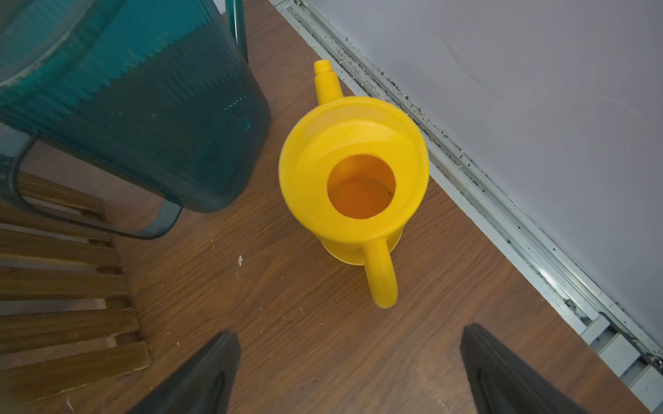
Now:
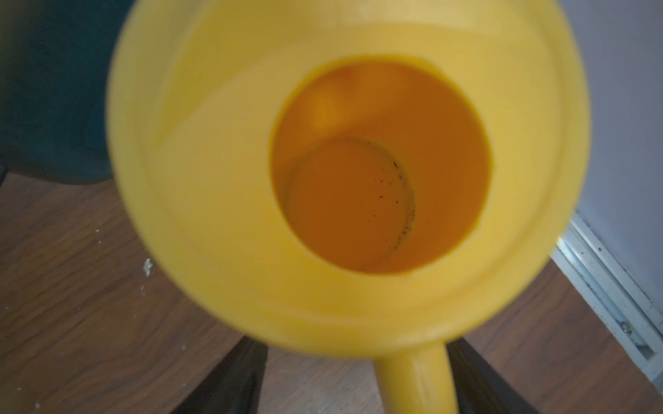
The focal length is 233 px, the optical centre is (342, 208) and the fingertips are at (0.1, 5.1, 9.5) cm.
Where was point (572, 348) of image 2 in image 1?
[517, 310]
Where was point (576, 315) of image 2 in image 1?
[519, 288]
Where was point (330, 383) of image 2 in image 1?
[355, 329]
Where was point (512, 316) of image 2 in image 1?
[473, 289]
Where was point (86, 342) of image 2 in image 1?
[205, 305]
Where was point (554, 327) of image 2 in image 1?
[503, 296]
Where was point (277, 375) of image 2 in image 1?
[317, 327]
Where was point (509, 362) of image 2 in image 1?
[471, 319]
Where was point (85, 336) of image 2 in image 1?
[204, 302]
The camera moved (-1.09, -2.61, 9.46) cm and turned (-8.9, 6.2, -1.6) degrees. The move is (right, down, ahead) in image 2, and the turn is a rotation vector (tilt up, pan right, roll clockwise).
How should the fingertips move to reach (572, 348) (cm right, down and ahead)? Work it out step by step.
Same point in image 1: (517, 310)
Lens distortion: small
With the camera's turn undone = (517, 310) rotated by (8.9, -6.2, 1.6) degrees = (471, 268)
Parallax in x = 471 - 572 = -101 px
Pixels from centre = 471 - 342 = 129 px
Depth = (focal length * move right - pixels from centre * move ahead) / parallax = (233 * (-1.09) - 129 * 9.46) / (-101) = (-253.97 - 1220.34) / (-101) = -1474.31 / (-101) = 14.6 cm
Right of the camera: about 14.5 cm
Down from the camera: about 8.3 cm
From the fingertips = (right, down, depth) - fingertips = (14.5, 8.3, 14.6) - (0.1, 5.1, 9.5) = (14.4, 3.2, 5.1) cm
Between the fingers? no
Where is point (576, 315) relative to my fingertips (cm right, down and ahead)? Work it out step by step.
Same point in image 1: (519, 288)
Lens distortion: small
With the camera's turn undone = (519, 288) rotated by (8.9, -6.2, 1.6) degrees = (475, 249)
Parallax in x = 475 - 576 = -101 px
Pixels from centre = 475 - 342 = 133 px
Depth = (focal length * move right - pixels from centre * move ahead) / parallax = (233 * (-1.09) - 133 * 9.46) / (-101) = (-253.97 - 1258.18) / (-101) = -1512.15 / (-101) = 15.0 cm
Right of the camera: about 15.1 cm
Down from the camera: about 6.5 cm
From the fingertips = (right, down, depth) - fingertips = (15.1, 6.5, 15.0) - (0.1, 5.1, 9.5) = (15.0, 1.4, 5.5) cm
Between the fingers? no
